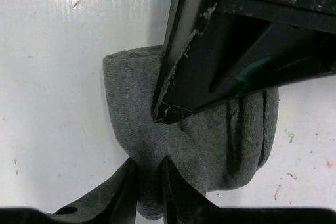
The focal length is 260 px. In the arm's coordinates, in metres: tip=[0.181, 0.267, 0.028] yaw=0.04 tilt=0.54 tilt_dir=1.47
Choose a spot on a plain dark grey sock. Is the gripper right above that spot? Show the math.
Plain dark grey sock: at (219, 144)
Going straight down, the gripper lands at: (149, 162)
Offset right in the image ≈ 0.042 m
Offset up in the image ≈ 0.007 m
Image right, in the arm's axes = (cos(yaw), sin(yaw)) = (cos(0.04), sin(0.04)) = (0.999, 0.040)
Image up, in the arm's axes = (-sin(yaw), cos(yaw)) = (-0.040, 0.999)
Move = offset right · image right + offset up · image up = 0.042 · (0.999, 0.040) + 0.007 · (-0.040, 0.999) = (0.042, 0.009) m
Target = tip + move = (0.181, 0.267) + (0.042, 0.009) = (0.223, 0.276) m
Length of the move = √(0.042² + 0.009²) = 0.043 m
Lined up (within 0.02 m)? 0.043 ≥ 0.02, so no
